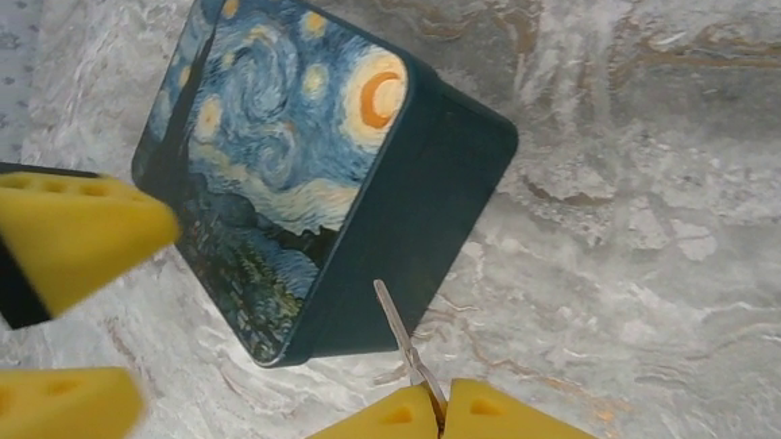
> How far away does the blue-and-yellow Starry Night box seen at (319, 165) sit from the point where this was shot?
About 7.6 in.
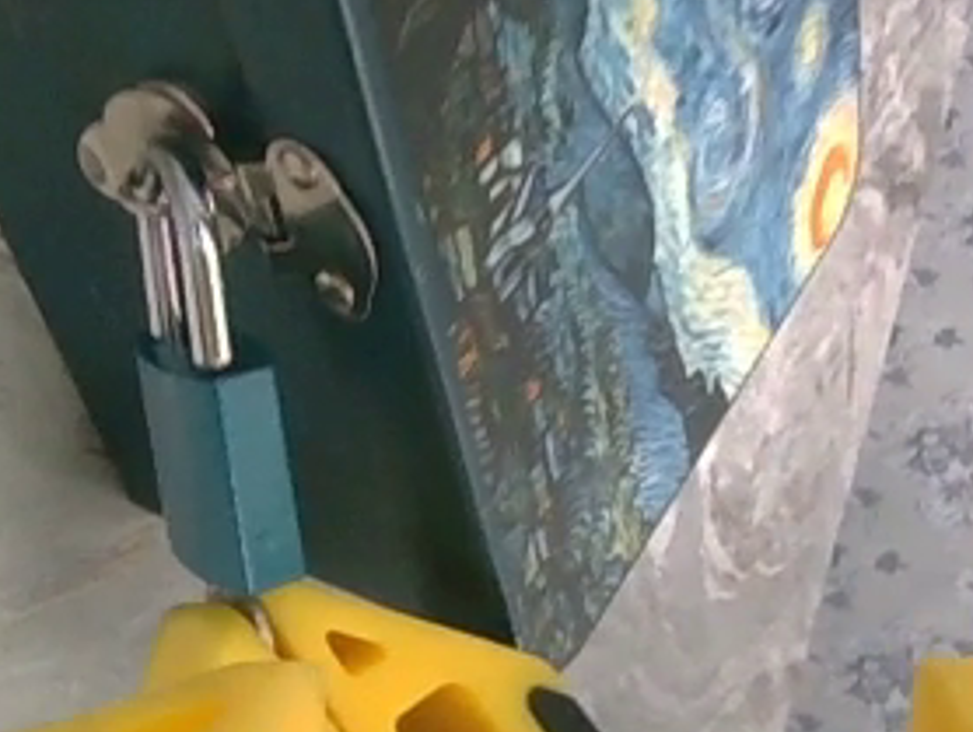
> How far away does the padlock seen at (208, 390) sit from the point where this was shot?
About 5.4 in.
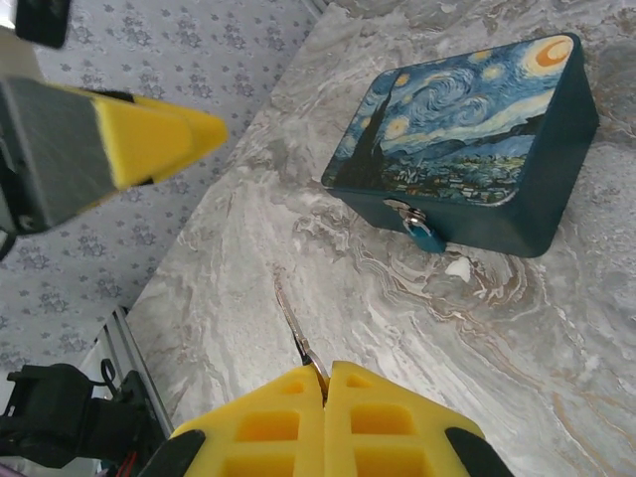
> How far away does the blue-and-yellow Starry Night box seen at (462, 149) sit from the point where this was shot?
About 10.0 in.
